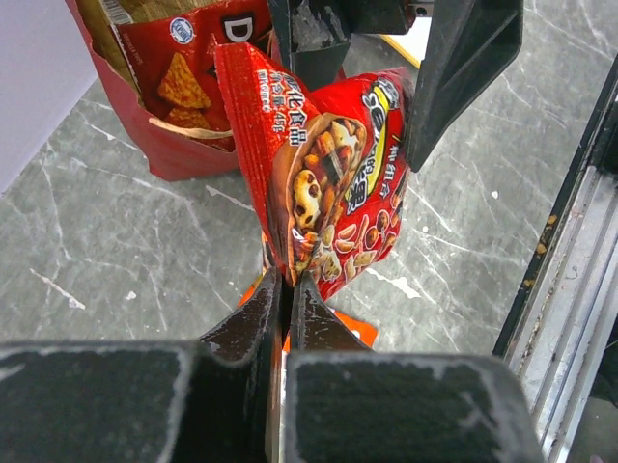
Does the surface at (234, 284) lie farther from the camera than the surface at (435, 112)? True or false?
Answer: True.
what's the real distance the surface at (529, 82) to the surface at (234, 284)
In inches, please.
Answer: About 20.2 inches.
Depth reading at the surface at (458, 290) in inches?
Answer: It's roughly 18.6 inches from the lens.
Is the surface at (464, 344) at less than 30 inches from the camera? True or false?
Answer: True.
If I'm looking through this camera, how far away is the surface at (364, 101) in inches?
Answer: Approximately 5.8 inches.
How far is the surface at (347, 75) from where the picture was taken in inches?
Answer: About 22.6 inches.
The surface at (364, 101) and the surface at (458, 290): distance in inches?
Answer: Approximately 15.1 inches.
